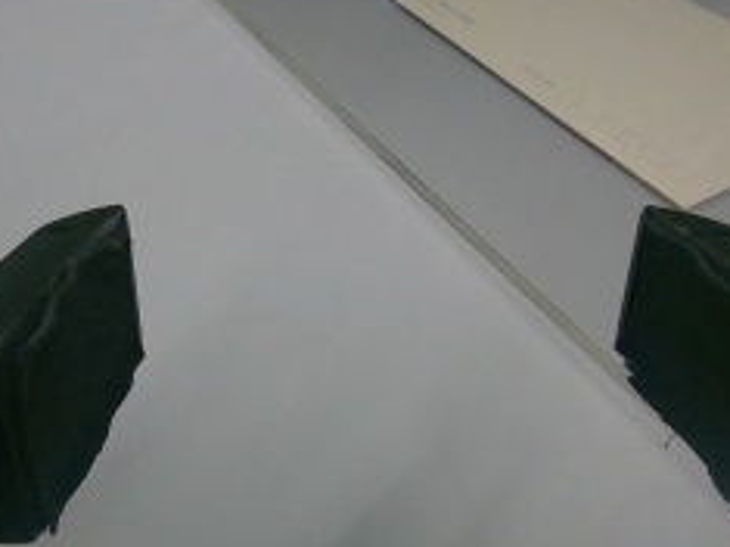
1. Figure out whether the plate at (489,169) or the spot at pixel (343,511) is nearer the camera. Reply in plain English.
Between the spot at pixel (343,511) and the plate at (489,169), the one more in the foreground is the spot at pixel (343,511).
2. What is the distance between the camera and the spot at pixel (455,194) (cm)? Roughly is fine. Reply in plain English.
From the viewpoint of this photo, the spot at pixel (455,194) is 22 centimeters away.
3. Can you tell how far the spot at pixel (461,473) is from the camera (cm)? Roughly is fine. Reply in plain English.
The spot at pixel (461,473) is at a depth of 15 centimeters.
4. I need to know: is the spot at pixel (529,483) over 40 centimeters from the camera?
no
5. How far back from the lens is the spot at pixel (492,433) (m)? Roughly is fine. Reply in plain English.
The camera is separated from the spot at pixel (492,433) by 0.16 meters.
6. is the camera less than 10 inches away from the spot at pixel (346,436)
yes
